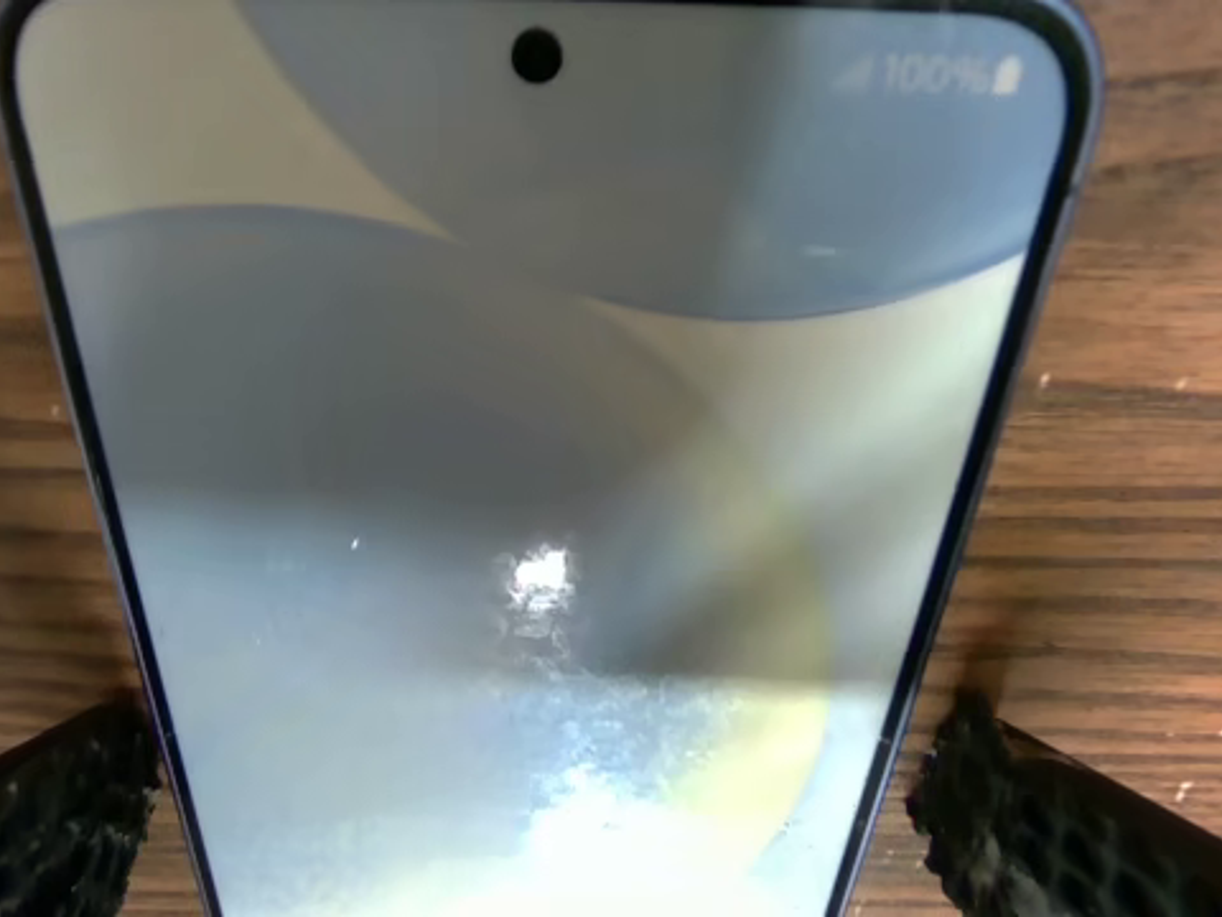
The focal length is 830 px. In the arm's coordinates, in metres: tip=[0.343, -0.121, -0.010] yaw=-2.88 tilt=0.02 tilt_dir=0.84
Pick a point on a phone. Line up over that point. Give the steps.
Phone: pixel (528, 383)
Where the gripper would land: (543, 753)
Offset right in the picture ≈ -0.001 m
Offset up in the picture ≈ 0.048 m
Picture right, in the arm's axes = (cos(yaw), sin(yaw)) = (cos(-2.88), sin(-2.88)) = (-0.966, -0.259)
Picture up, in the arm's axes = (-sin(yaw), cos(yaw)) = (0.259, -0.966)
Move = offset right × picture right + offset up × picture up = -0.001 × (-0.966, -0.259) + 0.048 × (0.259, -0.966) = (0.013, -0.046) m
Goal = tip + move = (0.343, -0.121) + (0.013, -0.046) = (0.356, -0.167) m
Distance to move = √(0.013² + (-0.046)²) = 0.048 m
Lined up before the move (within 0.02 m)? 0.048 ≥ 0.02, so no
